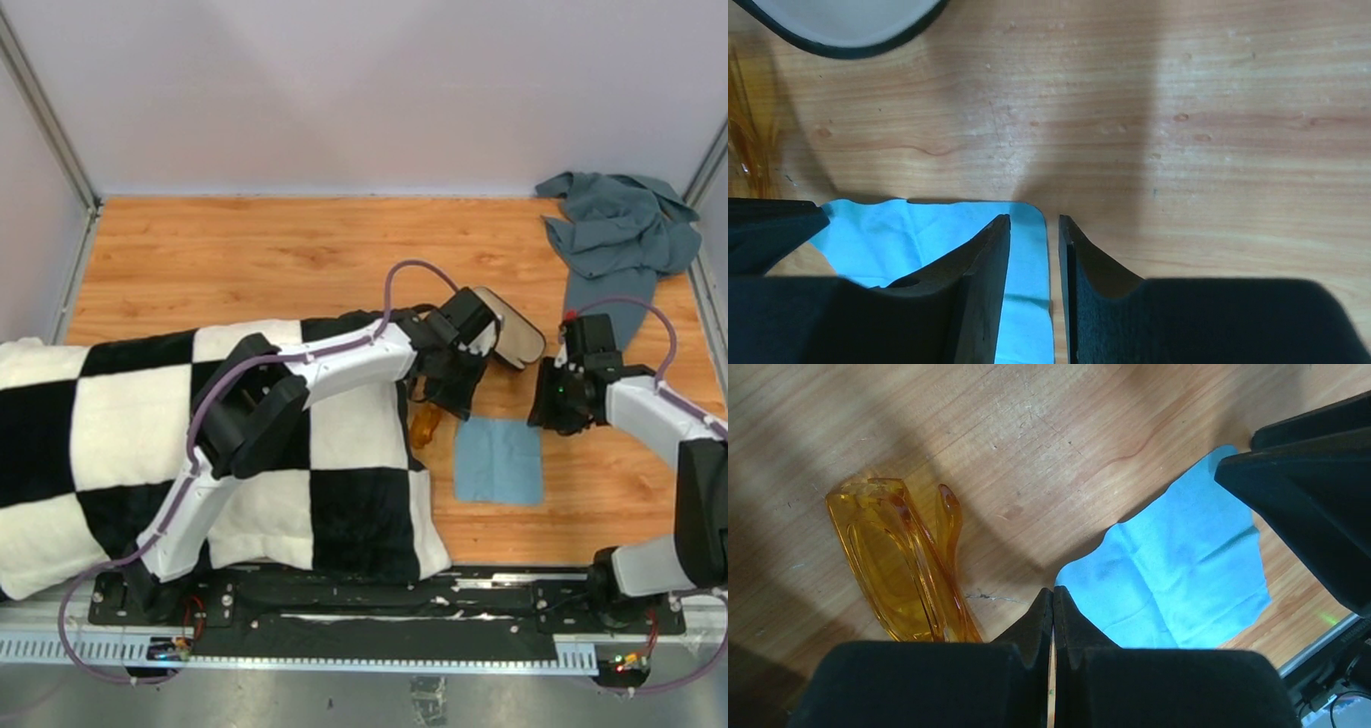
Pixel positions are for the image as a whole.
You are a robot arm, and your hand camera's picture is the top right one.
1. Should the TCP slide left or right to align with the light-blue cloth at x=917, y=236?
Left.
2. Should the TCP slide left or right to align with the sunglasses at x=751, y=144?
Left.
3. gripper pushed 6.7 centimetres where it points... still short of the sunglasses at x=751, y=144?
No.
